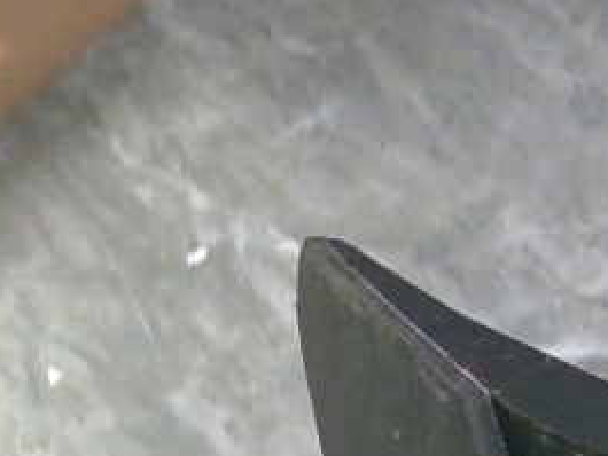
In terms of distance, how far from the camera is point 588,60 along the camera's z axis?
1.238 feet

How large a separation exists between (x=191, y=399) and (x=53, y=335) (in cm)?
5.4

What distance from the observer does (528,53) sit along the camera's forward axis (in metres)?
0.375

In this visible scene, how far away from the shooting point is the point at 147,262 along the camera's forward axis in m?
0.360

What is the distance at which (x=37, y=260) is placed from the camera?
0.356 metres

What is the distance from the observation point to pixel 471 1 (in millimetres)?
374

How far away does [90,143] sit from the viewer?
36.0cm

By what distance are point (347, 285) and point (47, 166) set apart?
0.255 metres

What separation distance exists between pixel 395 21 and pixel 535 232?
89 mm

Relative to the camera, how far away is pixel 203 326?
0.361m

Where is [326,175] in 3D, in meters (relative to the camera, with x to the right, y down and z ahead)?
(0.006, -0.019, 0.367)

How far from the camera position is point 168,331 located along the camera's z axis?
0.360m

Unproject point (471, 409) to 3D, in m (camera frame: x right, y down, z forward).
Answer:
(0.013, 0.015, 0.089)

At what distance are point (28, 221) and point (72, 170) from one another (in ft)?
0.081

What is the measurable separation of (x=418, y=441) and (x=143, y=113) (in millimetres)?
276

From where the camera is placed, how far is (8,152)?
1.169ft

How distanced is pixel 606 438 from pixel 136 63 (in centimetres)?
30.5

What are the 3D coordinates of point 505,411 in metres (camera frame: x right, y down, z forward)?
(0.015, 0.014, 0.087)
